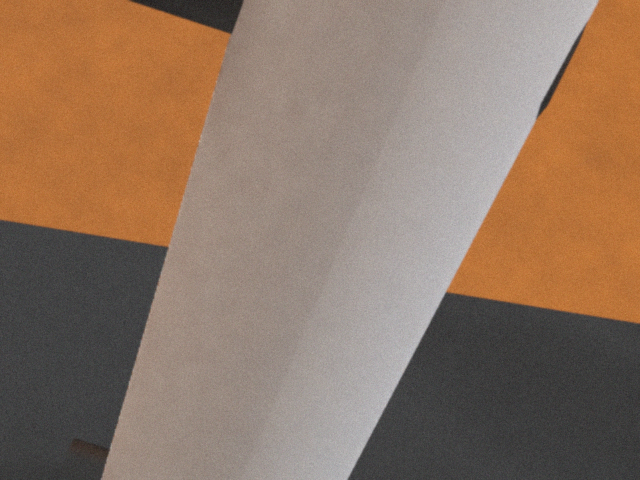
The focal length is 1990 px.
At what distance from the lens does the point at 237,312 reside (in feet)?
1.75

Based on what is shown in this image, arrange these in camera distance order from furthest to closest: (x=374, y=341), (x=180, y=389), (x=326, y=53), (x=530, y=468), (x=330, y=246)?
(x=530, y=468) > (x=180, y=389) > (x=374, y=341) > (x=330, y=246) > (x=326, y=53)

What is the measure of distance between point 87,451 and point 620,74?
1.49 meters

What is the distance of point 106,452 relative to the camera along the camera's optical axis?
0.78 metres

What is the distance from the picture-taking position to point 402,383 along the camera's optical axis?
94.4 cm

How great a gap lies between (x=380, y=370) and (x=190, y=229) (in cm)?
6.9

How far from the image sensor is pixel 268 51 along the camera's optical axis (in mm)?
458

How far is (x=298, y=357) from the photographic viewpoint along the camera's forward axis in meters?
0.54

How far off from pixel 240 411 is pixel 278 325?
5.1 cm

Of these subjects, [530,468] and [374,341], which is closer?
[374,341]

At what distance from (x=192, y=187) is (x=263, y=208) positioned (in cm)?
4.2

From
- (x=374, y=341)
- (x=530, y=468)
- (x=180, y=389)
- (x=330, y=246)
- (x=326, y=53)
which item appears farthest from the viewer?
(x=530, y=468)

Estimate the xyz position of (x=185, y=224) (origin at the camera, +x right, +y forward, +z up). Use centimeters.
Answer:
(-3.7, 54.4, 0.4)

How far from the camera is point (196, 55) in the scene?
209.3 cm

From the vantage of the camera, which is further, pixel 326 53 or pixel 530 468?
pixel 530 468

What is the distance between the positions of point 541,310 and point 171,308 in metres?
0.43

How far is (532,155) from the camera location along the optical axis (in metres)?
2.12

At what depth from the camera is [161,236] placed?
199.8 cm

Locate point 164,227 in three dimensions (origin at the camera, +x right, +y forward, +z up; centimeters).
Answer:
(-15.6, 200.3, 1.3)

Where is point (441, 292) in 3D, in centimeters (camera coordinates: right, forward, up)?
(3.3, 54.9, -1.4)

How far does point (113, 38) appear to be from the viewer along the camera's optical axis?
82.02 inches

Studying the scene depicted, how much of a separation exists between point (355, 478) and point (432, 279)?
41.0 cm

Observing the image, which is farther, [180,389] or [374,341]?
[180,389]
